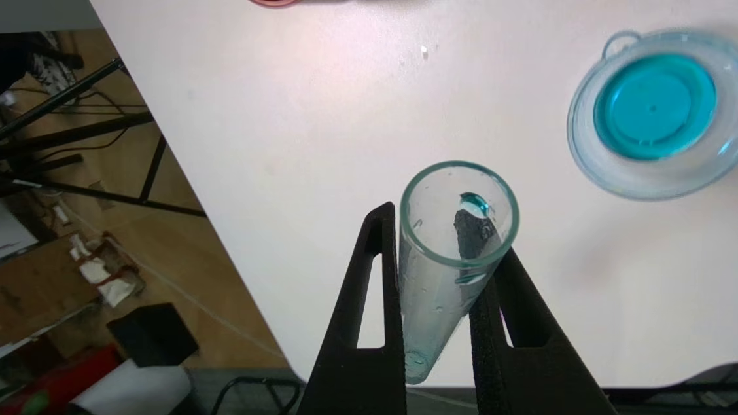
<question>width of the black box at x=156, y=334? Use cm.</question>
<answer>32.8</answer>
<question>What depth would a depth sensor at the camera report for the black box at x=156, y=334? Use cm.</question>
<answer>205.0</answer>
